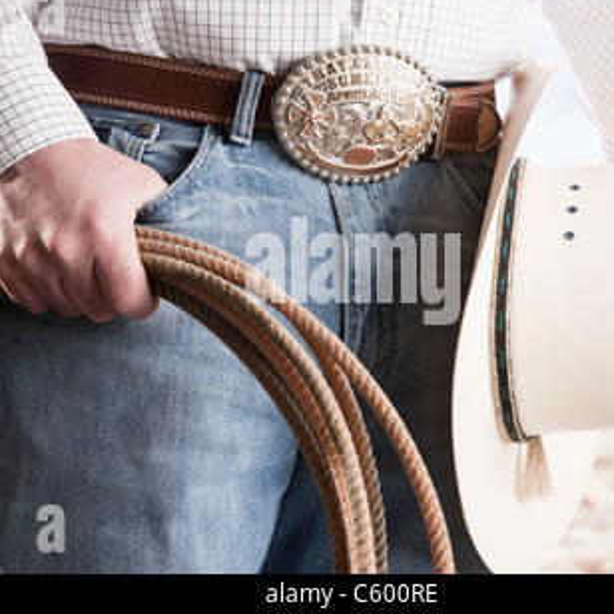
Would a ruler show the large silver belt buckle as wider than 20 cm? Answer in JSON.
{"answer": false}

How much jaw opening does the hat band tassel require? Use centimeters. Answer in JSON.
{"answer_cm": 2.3}

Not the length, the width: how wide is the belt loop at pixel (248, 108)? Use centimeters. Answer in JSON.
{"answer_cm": 1.1}

